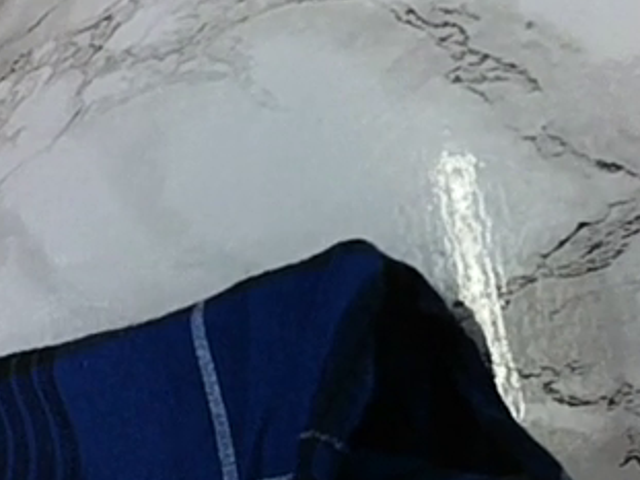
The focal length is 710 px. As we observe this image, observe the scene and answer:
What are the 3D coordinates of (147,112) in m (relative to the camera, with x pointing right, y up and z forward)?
(-0.049, 0.036, 0.194)

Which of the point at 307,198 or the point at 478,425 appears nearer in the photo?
the point at 478,425

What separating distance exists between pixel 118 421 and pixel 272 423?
40 millimetres

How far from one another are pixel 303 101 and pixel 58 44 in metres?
0.09

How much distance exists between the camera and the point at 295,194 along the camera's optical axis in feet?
0.56

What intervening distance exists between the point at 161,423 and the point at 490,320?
0.07 meters

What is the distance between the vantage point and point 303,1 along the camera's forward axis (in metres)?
0.18

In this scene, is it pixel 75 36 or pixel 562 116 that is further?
pixel 75 36

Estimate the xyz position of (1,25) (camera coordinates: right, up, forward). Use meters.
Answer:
(-0.113, 0.076, 0.227)

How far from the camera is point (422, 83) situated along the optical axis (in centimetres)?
16.6

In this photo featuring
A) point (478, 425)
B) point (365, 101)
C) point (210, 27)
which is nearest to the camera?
point (478, 425)

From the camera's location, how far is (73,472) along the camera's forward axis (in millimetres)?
155

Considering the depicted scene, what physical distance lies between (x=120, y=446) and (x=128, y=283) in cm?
4.8

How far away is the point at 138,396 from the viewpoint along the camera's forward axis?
151 millimetres

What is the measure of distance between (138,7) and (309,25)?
0.193 ft

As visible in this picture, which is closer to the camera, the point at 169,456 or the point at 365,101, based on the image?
the point at 169,456

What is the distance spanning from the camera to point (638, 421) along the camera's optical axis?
0.13 meters

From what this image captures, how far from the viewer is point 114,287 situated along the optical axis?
18.7 cm

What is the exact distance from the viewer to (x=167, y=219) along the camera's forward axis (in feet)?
0.60

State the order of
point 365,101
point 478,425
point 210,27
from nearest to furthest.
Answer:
point 478,425, point 365,101, point 210,27

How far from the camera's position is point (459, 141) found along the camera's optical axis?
0.16 metres

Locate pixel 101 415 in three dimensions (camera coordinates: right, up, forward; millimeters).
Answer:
(-50, -39, 154)

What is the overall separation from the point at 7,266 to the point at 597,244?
0.546 ft
